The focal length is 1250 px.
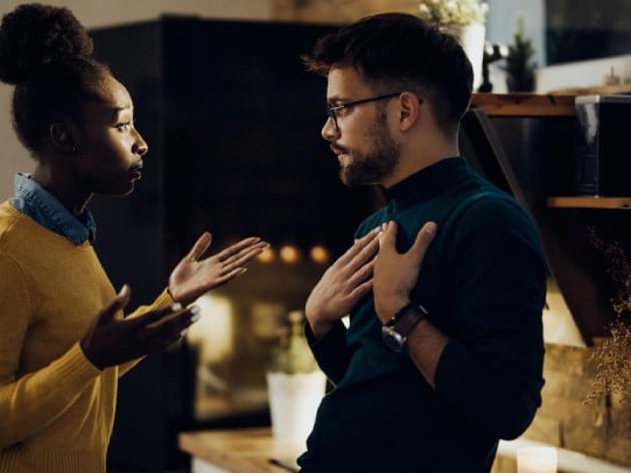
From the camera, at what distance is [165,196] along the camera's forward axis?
11.5 feet

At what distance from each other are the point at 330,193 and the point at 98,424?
1768mm

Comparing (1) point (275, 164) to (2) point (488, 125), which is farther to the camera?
(1) point (275, 164)

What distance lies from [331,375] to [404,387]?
211 millimetres

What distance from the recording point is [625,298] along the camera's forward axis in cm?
269

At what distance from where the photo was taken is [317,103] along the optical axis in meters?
3.69

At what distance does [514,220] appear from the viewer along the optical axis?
1.72 metres

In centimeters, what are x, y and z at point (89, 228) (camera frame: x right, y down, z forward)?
(-38, -1, 212)

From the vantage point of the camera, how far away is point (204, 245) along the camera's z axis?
207cm

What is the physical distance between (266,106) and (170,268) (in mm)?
553

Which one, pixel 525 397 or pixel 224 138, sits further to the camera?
pixel 224 138

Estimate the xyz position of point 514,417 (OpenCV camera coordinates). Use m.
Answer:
(0.27, 0.24, 1.67)

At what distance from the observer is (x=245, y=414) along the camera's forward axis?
3.66m

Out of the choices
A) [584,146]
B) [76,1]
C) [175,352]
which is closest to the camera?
[584,146]

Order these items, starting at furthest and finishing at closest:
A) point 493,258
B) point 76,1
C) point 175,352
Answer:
point 76,1, point 175,352, point 493,258

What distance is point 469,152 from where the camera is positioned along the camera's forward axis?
2.78 m

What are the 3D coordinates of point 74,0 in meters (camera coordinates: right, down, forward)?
(-0.83, -0.81, 4.28)

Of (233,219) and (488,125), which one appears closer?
(488,125)

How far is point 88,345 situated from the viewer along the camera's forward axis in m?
1.81

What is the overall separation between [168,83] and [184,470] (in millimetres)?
1098

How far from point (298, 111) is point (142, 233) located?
1.91 ft

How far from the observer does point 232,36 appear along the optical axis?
3.59 metres

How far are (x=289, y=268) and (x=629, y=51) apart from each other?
1228 millimetres
